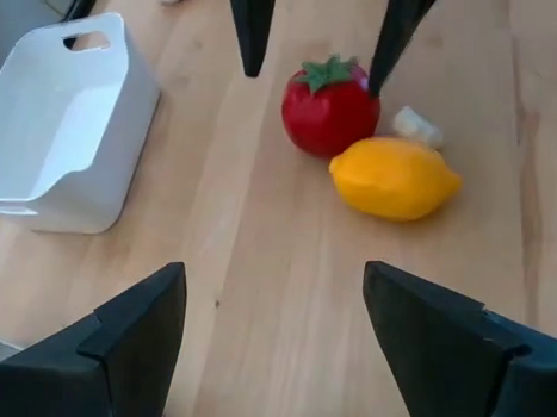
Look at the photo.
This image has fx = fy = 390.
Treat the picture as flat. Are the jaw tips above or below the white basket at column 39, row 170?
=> below
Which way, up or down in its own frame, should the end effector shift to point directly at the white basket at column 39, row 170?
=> down
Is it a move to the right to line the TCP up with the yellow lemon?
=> yes
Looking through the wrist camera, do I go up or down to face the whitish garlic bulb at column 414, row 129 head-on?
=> up
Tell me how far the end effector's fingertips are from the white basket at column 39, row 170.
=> about 386 mm
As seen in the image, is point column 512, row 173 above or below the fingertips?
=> above
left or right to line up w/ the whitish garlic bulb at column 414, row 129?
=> right
